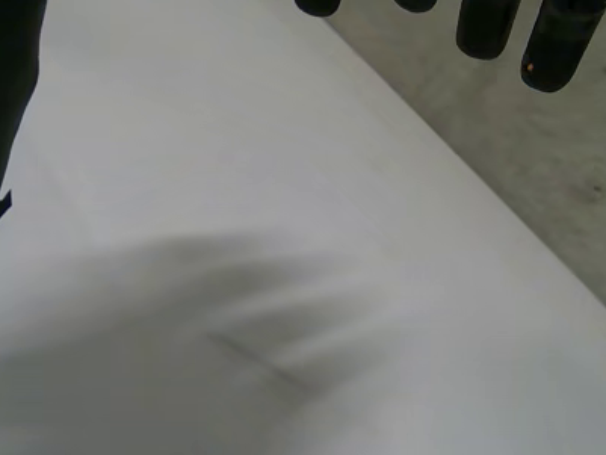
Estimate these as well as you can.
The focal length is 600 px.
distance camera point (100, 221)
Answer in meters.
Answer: 0.218 m
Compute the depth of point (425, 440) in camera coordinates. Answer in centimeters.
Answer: 24.3 cm
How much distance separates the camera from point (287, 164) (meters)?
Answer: 0.357 m
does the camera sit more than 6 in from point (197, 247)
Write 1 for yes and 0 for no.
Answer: 1
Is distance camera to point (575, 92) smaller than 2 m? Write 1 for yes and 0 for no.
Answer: 1
